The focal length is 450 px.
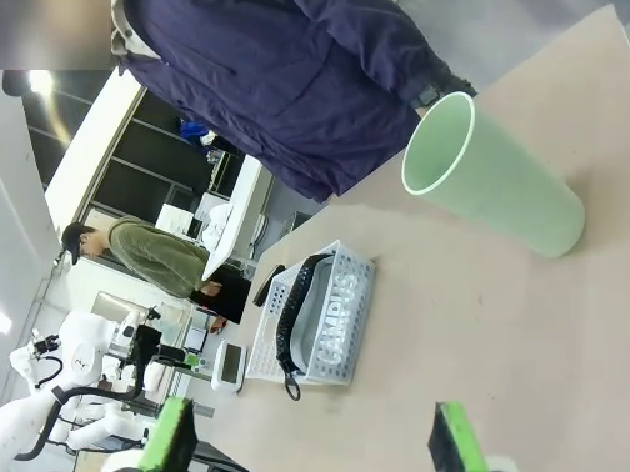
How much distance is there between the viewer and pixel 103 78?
5.49 metres

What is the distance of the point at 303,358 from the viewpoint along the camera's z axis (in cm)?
61.2

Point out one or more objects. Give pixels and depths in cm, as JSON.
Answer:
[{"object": "cup", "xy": [498, 179], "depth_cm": 31.2}, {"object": "basket", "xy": [350, 335], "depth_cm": 64.1}]

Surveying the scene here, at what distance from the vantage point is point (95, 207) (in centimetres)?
579.6

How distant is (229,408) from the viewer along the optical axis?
43.16 inches

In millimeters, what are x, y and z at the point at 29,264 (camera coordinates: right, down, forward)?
(-3233, 270, 4407)

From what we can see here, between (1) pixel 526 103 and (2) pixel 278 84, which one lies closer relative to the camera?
(1) pixel 526 103

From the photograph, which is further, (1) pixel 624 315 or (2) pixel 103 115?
(2) pixel 103 115

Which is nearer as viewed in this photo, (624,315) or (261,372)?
(624,315)

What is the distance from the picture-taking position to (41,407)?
89.3 centimetres

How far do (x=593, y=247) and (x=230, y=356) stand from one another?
0.94m

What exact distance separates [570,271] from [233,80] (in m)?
0.61

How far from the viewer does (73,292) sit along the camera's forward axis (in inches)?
212.72

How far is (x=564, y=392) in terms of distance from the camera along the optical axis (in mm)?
311

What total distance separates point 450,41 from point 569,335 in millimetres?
2748

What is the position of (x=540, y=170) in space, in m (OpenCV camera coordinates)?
(0.181, -0.055, 0.330)

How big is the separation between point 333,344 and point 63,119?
606.9 centimetres

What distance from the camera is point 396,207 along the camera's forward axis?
70.2cm
